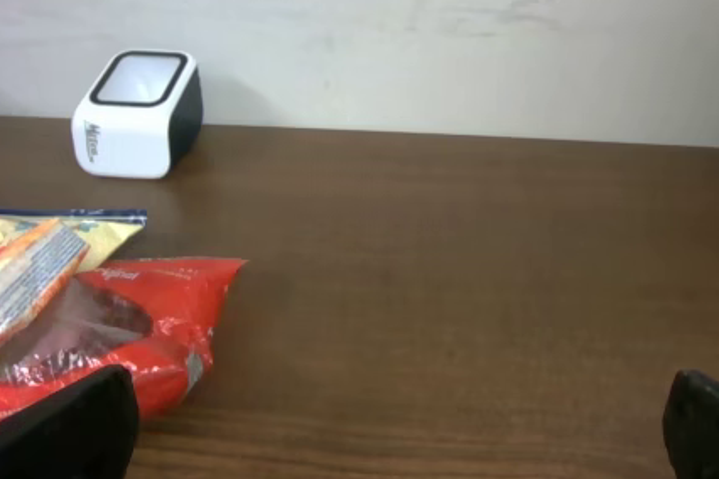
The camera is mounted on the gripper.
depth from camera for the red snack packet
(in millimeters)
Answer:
301
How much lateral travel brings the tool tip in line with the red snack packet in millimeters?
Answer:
left: 146
